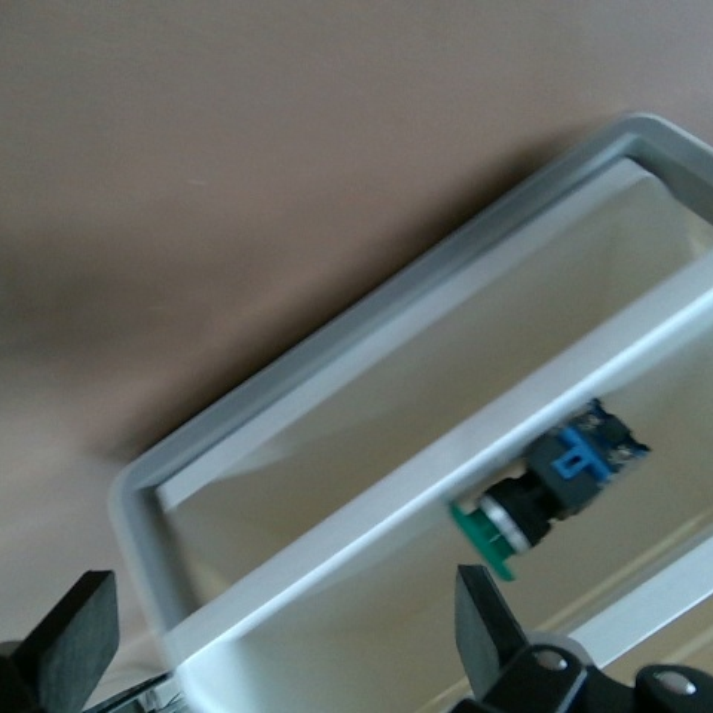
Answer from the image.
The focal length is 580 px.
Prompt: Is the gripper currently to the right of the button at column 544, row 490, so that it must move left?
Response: no

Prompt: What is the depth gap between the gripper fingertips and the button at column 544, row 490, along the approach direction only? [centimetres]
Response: 6.0 cm

